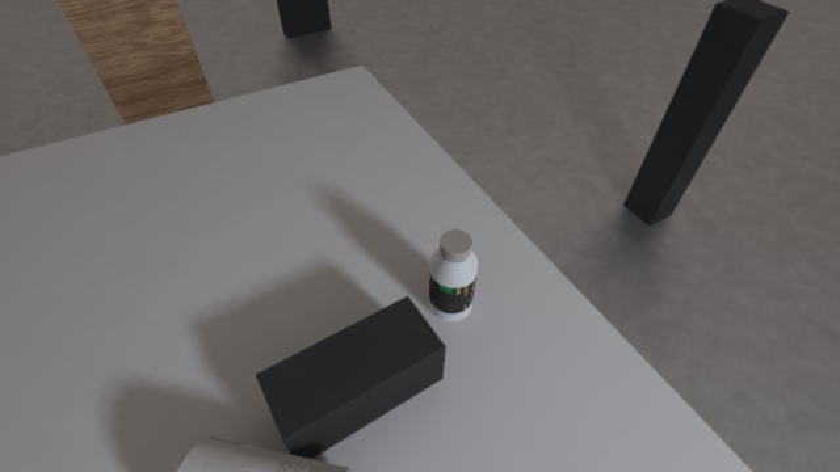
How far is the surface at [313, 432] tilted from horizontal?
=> 89 degrees
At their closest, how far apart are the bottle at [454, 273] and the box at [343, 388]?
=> 0.033 m
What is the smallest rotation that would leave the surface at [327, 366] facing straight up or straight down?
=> 0 degrees
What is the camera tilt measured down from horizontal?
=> 48 degrees
